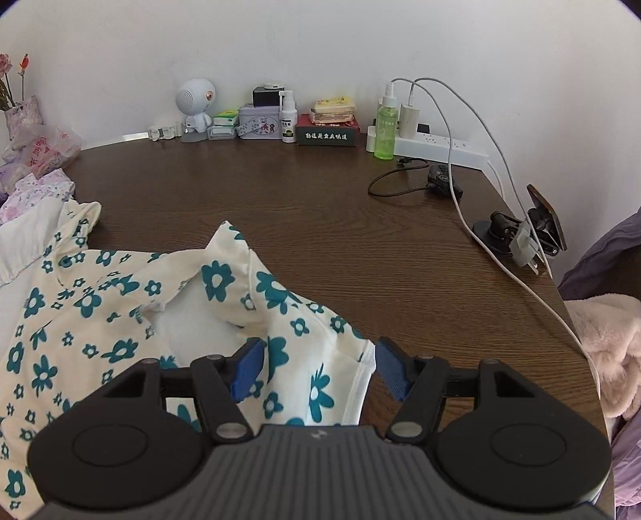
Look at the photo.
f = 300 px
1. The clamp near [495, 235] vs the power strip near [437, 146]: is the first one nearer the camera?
yep
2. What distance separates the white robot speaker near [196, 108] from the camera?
493 millimeters
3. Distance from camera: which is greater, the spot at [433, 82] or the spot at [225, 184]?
the spot at [433, 82]
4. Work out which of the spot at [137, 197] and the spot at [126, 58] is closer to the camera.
the spot at [137, 197]
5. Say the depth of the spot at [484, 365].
82 millimeters
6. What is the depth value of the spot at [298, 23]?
413 millimeters
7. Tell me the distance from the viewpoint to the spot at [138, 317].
201 millimeters
